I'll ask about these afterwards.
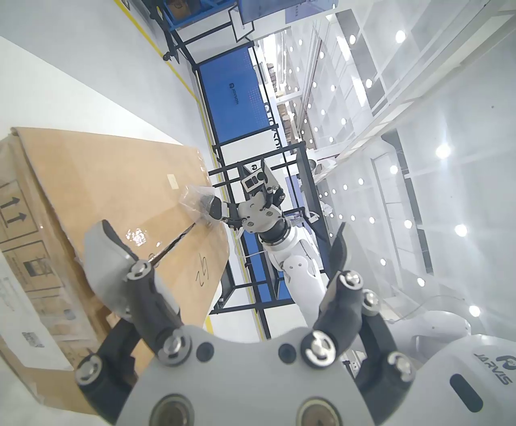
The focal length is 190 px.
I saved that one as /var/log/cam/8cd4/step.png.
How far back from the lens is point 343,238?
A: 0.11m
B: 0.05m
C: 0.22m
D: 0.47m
A

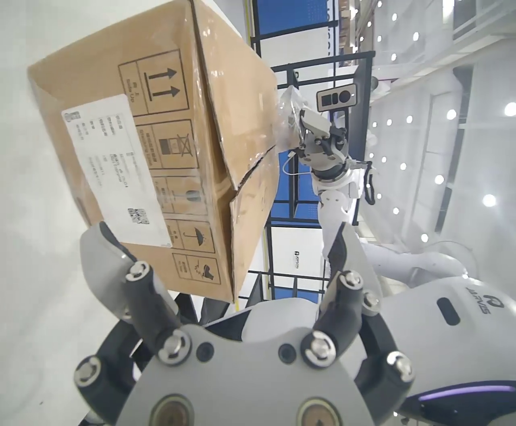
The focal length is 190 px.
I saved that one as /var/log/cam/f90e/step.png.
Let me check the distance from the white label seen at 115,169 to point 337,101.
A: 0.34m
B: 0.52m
A

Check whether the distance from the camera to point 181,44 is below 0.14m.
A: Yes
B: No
A

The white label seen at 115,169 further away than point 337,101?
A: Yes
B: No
B

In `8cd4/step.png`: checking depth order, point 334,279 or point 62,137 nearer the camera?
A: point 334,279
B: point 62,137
A

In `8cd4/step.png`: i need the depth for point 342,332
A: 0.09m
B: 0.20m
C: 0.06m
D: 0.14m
C

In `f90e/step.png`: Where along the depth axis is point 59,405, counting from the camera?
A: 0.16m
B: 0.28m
A

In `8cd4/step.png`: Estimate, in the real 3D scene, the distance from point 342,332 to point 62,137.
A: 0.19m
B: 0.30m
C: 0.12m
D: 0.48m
A

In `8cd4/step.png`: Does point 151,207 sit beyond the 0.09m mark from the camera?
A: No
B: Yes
B

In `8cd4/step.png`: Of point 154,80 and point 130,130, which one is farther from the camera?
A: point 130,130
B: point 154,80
B

